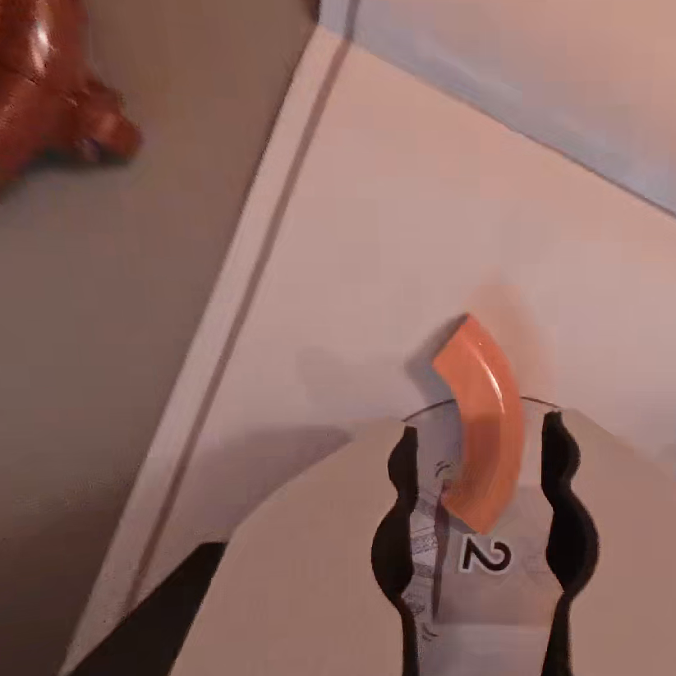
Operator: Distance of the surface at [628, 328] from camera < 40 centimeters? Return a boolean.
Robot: true
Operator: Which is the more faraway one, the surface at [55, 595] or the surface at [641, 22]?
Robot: the surface at [55, 595]
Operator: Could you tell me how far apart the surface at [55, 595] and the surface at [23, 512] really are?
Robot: approx. 2.2 centimeters
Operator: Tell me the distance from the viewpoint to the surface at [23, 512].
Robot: approx. 17.8 centimeters
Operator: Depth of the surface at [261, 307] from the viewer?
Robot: approx. 17.3 centimeters
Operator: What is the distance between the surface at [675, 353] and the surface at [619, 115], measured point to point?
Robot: approx. 5.8 centimeters
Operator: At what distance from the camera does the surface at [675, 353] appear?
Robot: approx. 16.0 centimeters
